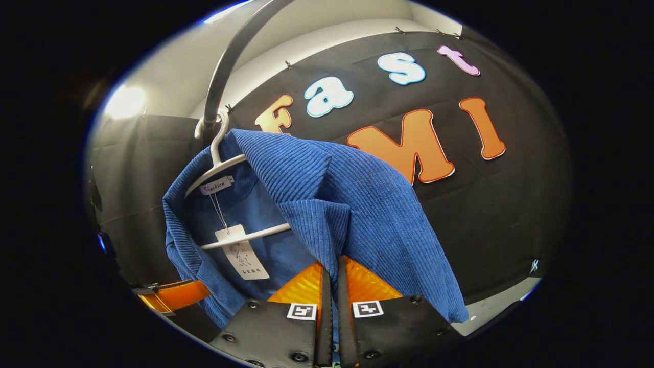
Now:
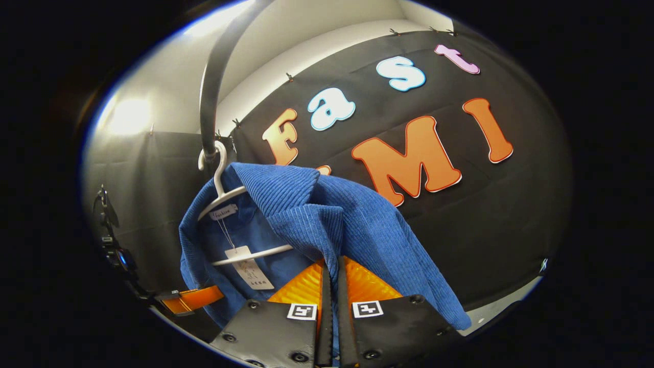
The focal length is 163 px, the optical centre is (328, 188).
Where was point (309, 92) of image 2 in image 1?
[307, 80]
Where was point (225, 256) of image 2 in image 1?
[214, 239]
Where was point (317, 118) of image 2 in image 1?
[313, 105]
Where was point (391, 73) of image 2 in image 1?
[391, 67]
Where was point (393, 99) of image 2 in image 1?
[392, 91]
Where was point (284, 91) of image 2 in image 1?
[281, 78]
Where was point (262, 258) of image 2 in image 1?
[259, 240]
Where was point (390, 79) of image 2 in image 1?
[390, 73]
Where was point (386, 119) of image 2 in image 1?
[383, 109]
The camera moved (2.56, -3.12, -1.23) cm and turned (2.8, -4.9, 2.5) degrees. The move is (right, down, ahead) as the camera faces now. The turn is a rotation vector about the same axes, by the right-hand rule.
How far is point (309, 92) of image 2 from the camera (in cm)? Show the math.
In image 1: (307, 80)
Lens distortion: too large to triangulate
Estimated depth: about 79.1 cm
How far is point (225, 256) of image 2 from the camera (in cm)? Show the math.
In image 1: (214, 239)
Lens distortion: too large to triangulate
Estimated depth: about 20.4 cm
